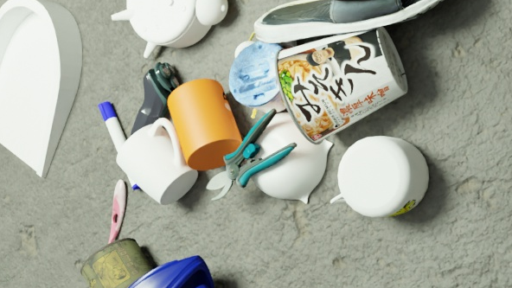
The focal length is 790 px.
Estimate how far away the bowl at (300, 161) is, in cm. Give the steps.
Opposite edges: (301, 132), (263, 192)
True span parallel to the image plane ≈ 9.1 cm
Apparent span = √((301 - 263)² + (192 - 132)²) = 71 px
Distance = focal length · true span / apparent span = 790 · 9.1 / 71 = 101.3 cm
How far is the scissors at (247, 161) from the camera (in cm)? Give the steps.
Opposite edges: (275, 110), (214, 200)
True span parallel to the image plane ≈ 13.6 cm
Apparent span = √((275 - 214)² + (200 - 110)²) = 109 px
Distance = focal length · true span / apparent span = 790 · 13.6 / 109 = 98.6 cm
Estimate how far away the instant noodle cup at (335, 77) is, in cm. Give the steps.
Opposite edges: (284, 101), (399, 56)
True span parallel to the image plane ≈ 14.5 cm
Apparent span = √((399 - 284)² + (101 - 56)²) = 123 px
Distance = focal length · true span / apparent span = 790 · 14.5 / 123 = 93.1 cm
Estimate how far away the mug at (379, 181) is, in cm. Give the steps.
Opposite edges: (337, 176), (429, 176)
True span parallel to the image plane ≈ 10.8 cm
Apparent span = 429 - 337 = 92 px
Distance = focal length · true span / apparent span = 790 · 10.8 / 92 = 92.7 cm
